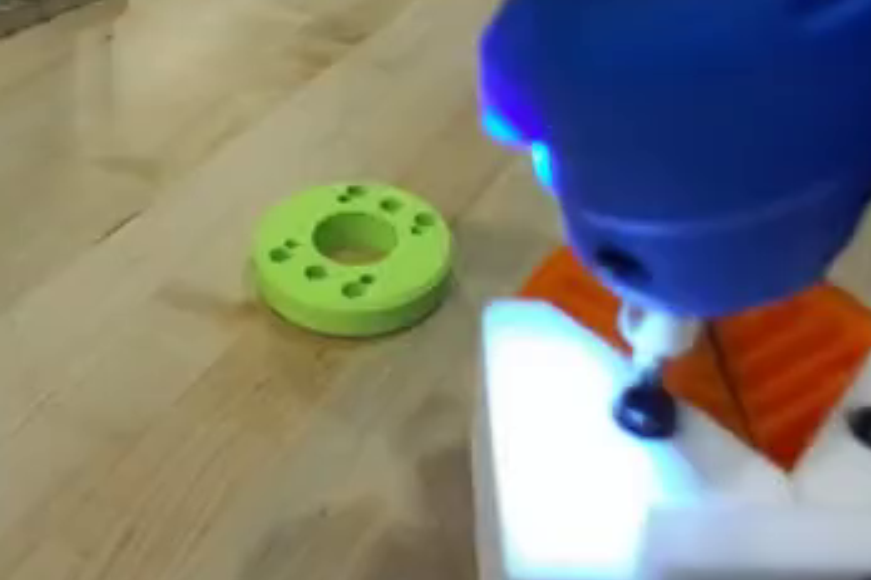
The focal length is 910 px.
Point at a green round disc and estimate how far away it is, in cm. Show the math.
Pixel: (355, 239)
Edges: (252, 259), (450, 259)
Span in pixels = 450 - 252 = 198 px
Real span ≈ 8.6 cm
Distance from the camera = focal length × real span / span in pixels = 910 × 8.6 / 198 = 39.5 cm
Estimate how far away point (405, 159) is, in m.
0.495
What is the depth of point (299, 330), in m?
0.388
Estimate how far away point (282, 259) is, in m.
0.402
